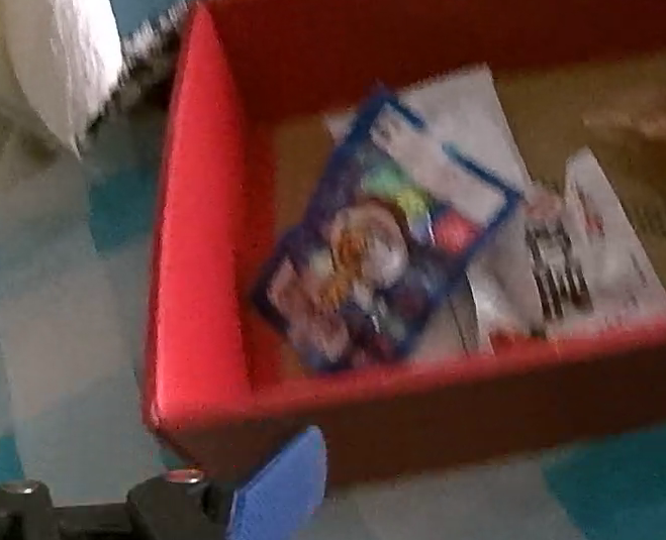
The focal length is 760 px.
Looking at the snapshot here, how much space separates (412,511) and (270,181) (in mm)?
152

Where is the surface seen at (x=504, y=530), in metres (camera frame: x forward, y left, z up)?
(0.217, -0.050, -0.080)

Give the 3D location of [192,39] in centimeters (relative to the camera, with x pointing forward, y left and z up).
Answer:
(27.7, 5.7, 8.6)

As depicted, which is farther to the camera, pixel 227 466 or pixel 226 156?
pixel 226 156

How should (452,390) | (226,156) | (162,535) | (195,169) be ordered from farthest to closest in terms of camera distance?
(226,156) > (195,169) > (452,390) > (162,535)

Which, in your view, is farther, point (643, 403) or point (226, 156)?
point (226, 156)

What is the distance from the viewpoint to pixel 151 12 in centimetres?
28.7

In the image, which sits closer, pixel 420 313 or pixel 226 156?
pixel 420 313

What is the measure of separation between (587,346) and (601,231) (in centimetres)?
7.4

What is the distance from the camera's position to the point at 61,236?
12.89 inches

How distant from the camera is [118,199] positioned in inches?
13.04

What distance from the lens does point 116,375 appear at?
280 millimetres

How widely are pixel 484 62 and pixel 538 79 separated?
0.99 inches

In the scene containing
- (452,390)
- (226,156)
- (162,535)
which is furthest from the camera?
(226,156)

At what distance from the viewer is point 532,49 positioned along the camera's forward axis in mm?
310

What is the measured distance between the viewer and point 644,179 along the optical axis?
27.4 cm

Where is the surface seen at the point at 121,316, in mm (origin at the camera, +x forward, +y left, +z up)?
(295, 86, -18)

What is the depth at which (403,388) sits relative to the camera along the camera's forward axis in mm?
178

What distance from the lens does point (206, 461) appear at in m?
0.205

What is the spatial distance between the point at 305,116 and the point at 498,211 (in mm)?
127

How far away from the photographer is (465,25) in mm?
302

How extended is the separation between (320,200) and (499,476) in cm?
11.3

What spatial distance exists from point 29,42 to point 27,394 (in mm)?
133
